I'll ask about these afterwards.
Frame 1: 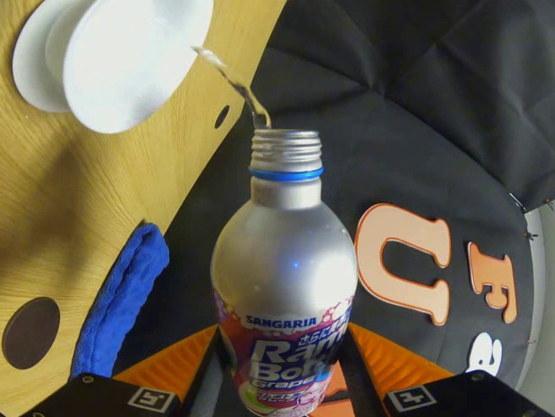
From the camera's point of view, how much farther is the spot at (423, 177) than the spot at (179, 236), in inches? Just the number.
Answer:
9.0
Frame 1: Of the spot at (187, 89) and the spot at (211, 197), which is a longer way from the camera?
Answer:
spot at (211, 197)
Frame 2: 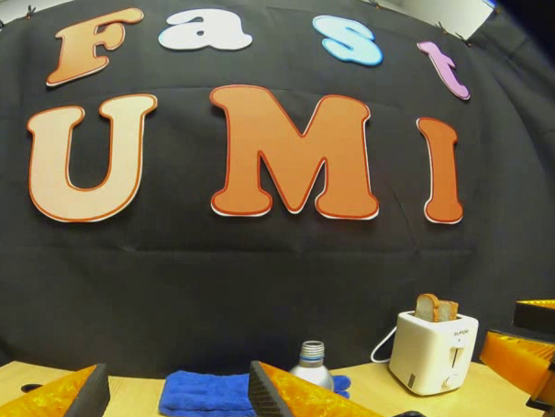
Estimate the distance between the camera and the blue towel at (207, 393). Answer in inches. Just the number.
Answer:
16.5
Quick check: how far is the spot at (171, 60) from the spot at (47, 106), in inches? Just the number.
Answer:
12.8
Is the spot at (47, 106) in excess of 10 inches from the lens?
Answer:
yes
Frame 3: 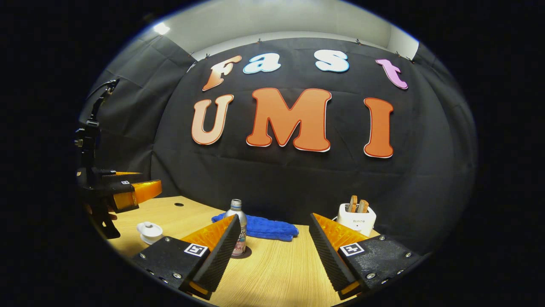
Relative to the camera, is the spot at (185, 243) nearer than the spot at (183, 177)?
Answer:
yes
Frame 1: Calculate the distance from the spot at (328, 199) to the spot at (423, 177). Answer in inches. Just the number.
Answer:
14.4
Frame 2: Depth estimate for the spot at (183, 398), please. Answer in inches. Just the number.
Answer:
15.3
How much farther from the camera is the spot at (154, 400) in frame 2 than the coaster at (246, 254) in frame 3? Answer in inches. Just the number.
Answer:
3.6
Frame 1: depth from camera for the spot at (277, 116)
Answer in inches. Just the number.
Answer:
28.3
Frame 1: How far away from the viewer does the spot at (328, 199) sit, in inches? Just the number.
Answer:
24.4
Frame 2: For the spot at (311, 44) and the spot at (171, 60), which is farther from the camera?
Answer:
spot at (311, 44)
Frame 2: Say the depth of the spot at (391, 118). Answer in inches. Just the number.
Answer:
27.6
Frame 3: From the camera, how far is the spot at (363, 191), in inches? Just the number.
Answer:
17.9
